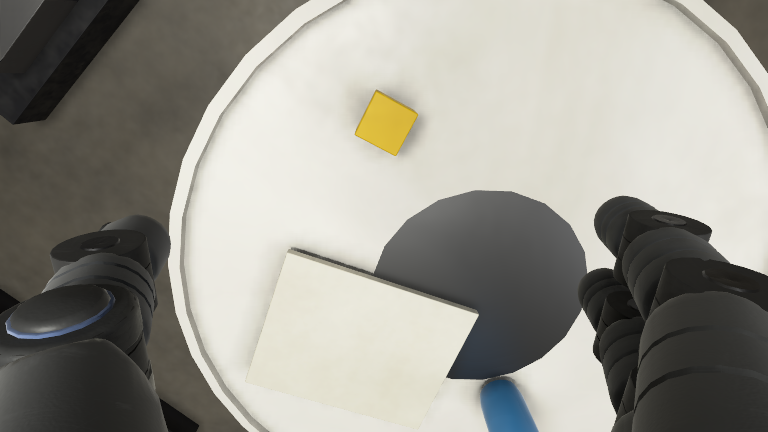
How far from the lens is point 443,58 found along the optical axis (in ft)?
1.75

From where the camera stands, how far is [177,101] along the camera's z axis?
1236 mm

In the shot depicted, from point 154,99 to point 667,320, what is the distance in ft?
4.72

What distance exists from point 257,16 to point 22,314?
1.27 m

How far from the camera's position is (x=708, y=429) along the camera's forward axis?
4.8cm

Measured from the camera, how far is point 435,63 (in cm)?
53.7

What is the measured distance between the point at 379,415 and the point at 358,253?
0.31 metres

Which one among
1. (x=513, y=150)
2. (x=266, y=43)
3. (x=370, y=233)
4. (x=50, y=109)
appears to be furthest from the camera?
(x=50, y=109)

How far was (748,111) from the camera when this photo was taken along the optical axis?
22.26 inches

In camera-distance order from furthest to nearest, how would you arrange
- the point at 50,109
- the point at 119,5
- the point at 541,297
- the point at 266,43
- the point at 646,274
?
the point at 50,109
the point at 119,5
the point at 541,297
the point at 266,43
the point at 646,274

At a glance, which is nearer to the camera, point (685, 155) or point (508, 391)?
point (685, 155)

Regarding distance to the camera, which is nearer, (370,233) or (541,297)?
(370,233)

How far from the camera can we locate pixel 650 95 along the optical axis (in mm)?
556

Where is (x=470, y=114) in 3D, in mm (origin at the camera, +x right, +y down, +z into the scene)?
(122, -143, 560)

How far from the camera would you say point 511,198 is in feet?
1.98

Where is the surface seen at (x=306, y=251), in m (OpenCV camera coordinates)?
(-0.123, 0.056, 0.628)

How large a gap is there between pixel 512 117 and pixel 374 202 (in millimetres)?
233

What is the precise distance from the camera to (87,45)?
1115 millimetres

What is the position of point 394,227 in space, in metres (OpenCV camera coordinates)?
(0.016, 0.018, 0.617)

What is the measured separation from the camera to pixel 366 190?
59.6 cm

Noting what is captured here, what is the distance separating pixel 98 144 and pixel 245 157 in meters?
1.01

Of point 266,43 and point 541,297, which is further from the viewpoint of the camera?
point 541,297

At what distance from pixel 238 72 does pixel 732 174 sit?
0.73m
